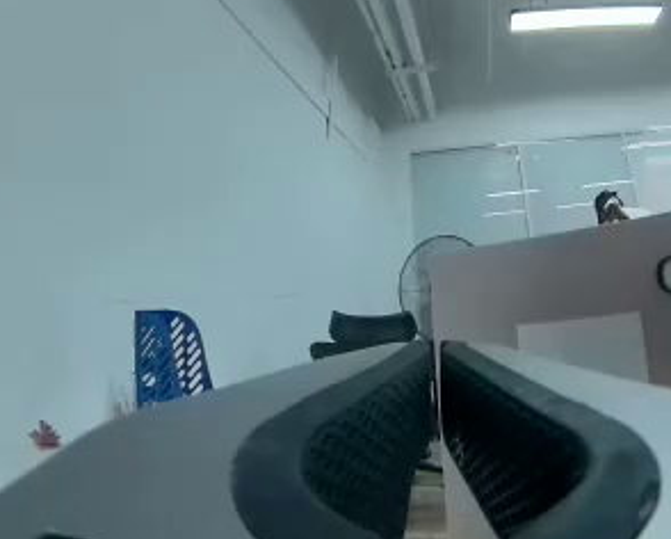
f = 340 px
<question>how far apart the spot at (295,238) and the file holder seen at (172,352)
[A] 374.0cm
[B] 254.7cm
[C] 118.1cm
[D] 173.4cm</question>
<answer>C</answer>
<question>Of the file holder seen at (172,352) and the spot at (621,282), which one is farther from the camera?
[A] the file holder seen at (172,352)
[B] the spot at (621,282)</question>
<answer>A</answer>
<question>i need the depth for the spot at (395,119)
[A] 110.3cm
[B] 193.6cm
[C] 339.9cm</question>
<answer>C</answer>
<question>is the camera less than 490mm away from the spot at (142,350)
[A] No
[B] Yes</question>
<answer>A</answer>
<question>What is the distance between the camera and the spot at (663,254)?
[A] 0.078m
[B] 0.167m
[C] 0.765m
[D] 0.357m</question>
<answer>B</answer>
